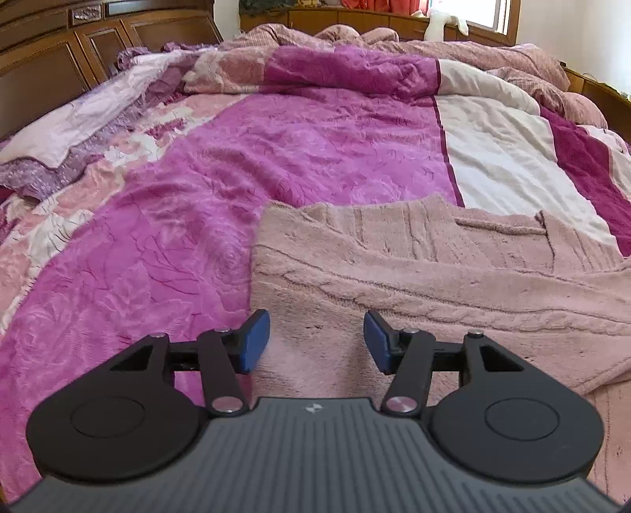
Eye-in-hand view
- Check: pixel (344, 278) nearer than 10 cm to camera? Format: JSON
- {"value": false}
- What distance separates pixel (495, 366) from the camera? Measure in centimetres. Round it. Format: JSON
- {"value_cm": 8}
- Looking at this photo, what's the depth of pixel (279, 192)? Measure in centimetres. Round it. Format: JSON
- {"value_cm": 29}
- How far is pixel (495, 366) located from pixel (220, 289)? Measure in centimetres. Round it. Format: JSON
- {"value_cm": 18}
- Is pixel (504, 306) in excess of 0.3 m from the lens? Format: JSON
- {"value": false}
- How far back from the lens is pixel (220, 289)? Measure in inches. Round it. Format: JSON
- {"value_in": 8}
